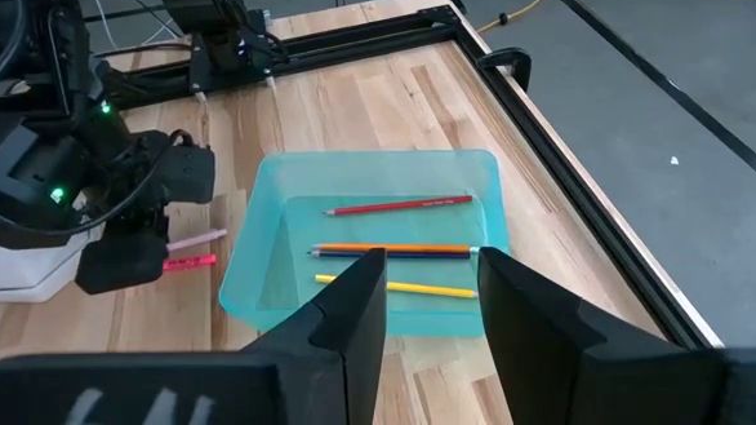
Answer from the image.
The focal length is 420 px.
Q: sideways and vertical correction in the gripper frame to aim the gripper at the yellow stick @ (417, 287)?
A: 0.8 centimeters right; 18.3 centimeters down
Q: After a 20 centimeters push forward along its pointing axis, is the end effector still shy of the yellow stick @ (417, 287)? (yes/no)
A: Yes
